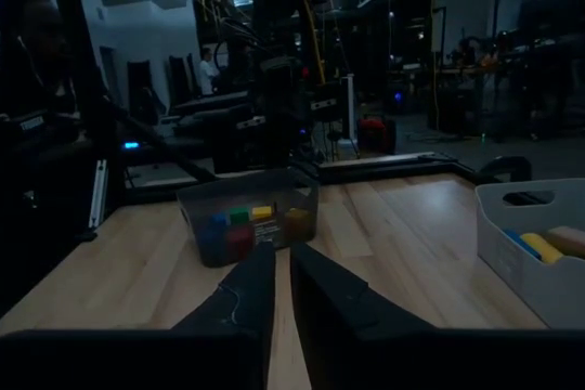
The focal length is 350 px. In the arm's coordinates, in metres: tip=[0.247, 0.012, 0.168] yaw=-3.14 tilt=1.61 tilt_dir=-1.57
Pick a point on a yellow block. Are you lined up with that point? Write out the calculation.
Yellow block: pixel (542, 248)
Spot straight below the gripper: below the image
Offset right in the image ~ 0.278 m
Offset up in the image ~ 0.233 m
Image right, in the arm's axes = (cos(yaw), sin(yaw)) = (cos(-3.14), sin(-3.14)) = (-1.000, -0.002)
Image up, in the arm's axes = (-sin(yaw), cos(yaw)) = (0.002, -1.000)
Move = offset right * image right + offset up * image up = 0.278 * (-1.000, -0.002) + 0.233 * (0.002, -1.000) = (-0.278, -0.234) m
New position = tip + move = (0.247, 0.012) + (-0.278, -0.234) = (-0.031, -0.222) m
Distance to move = sqrt((-0.278)**2 + (-0.234)**2) = 0.363 m
Lined up (within 0.02 m)? 0.363 >= 0.02, so no
